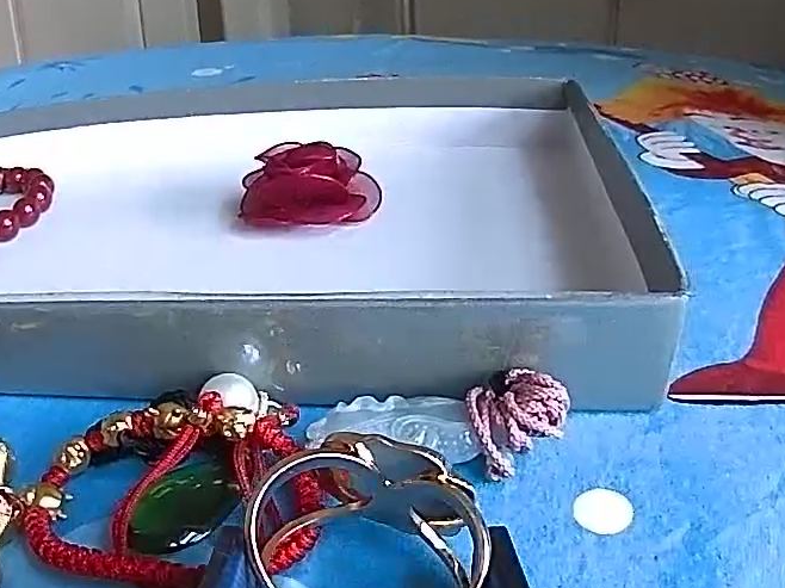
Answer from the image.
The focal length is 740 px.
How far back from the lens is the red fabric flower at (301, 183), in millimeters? 230 millimeters from the camera.
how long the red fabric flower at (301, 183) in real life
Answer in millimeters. around 45 millimeters
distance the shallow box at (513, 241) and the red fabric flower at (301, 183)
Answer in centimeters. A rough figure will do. Around 7 centimeters, point to point.
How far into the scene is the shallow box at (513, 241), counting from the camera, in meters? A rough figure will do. I'd estimate 0.23 meters.
